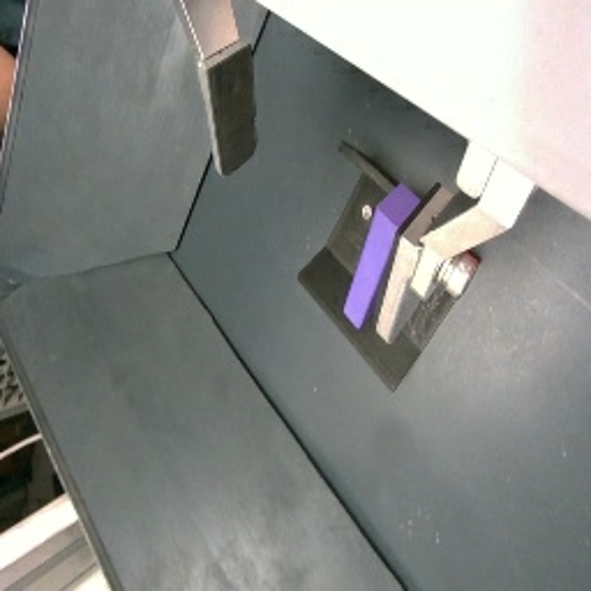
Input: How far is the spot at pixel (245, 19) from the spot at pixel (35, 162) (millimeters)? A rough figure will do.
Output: That's roughly 276 millimetres.
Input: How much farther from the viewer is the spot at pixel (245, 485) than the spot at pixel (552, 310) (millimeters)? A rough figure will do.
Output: The spot at pixel (245, 485) is 103 millimetres farther back.
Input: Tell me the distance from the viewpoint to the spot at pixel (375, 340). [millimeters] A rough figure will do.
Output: About 323 millimetres from the camera.
